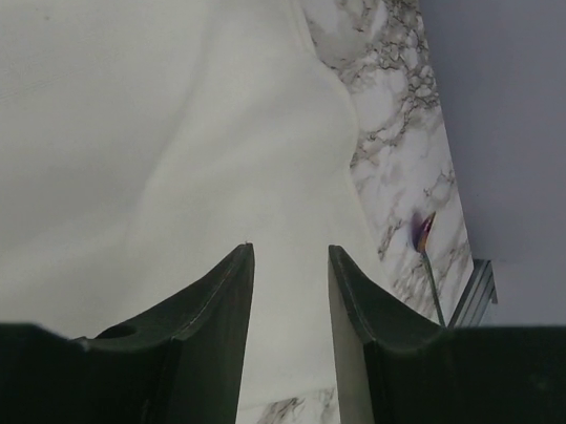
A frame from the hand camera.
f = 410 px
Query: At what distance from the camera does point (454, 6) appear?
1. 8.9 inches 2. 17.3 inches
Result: 2.
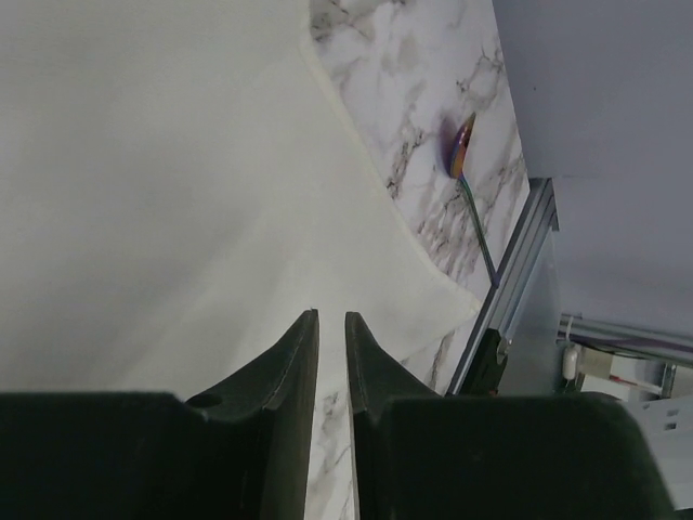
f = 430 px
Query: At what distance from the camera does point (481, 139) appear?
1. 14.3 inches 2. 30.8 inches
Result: 1.
